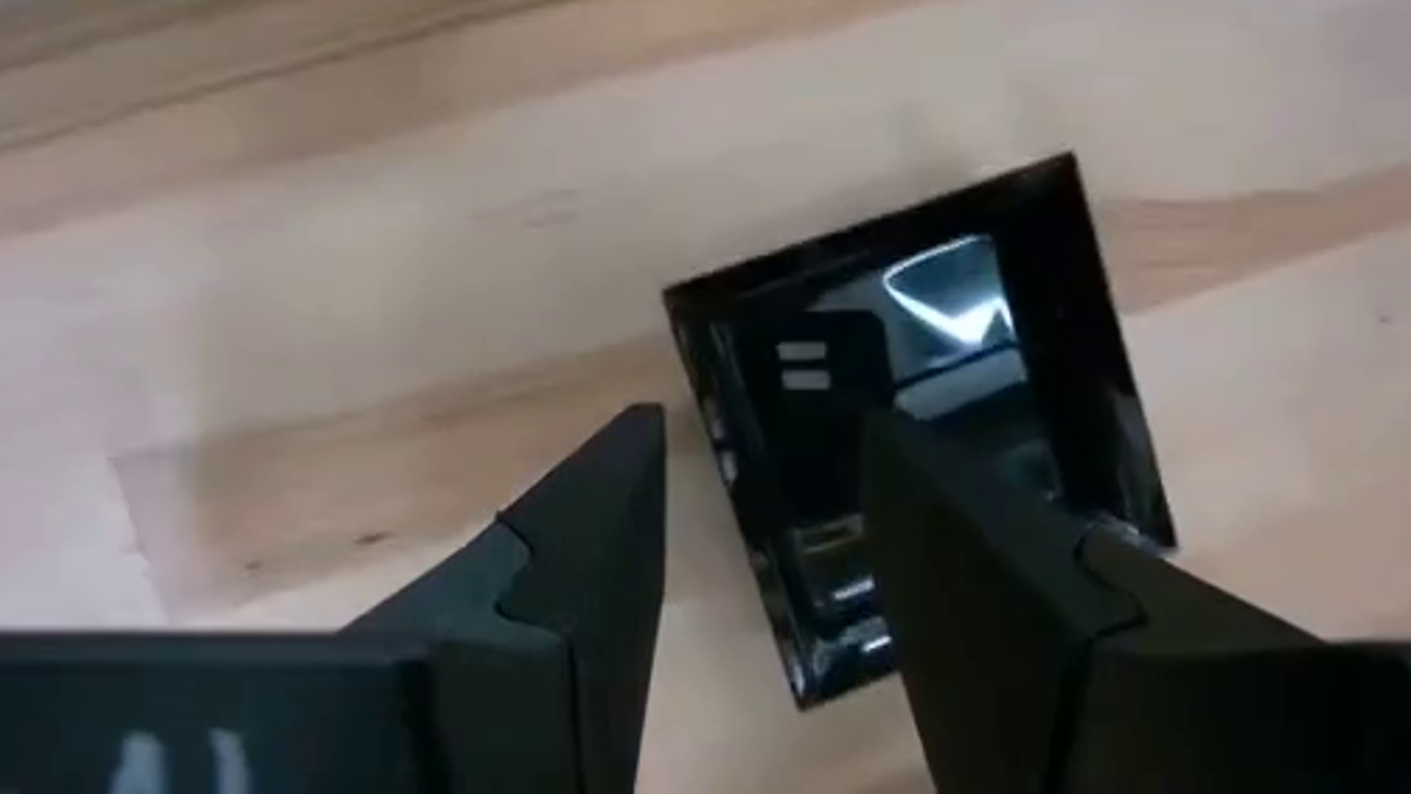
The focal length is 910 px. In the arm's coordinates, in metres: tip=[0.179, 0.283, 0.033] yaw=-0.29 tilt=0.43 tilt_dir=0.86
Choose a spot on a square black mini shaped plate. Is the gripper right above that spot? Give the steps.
Square black mini shaped plate: pixel (929, 315)
Going straight down, the gripper lands at: (754, 442)
Offset right in the picture ~ 0.024 m
Offset up in the picture ~ 0.017 m
Picture right, in the arm's axes = (cos(yaw), sin(yaw)) = (cos(-0.29), sin(-0.29)) = (0.958, -0.286)
Picture up, in the arm's axes = (-sin(yaw), cos(yaw)) = (0.286, 0.958)
Move = offset right * picture right + offset up * picture up = 0.024 * (0.958, -0.286) + 0.017 * (0.286, 0.958) = (0.028, 0.009) m
Goal = tip + move = (0.179, 0.283) + (0.028, 0.009) = (0.207, 0.292) m
Length of the move = sqrt(0.028**2 + 0.009**2) = 0.029 m
Lined up (within 0.02 m)? 0.029 >= 0.02, so no
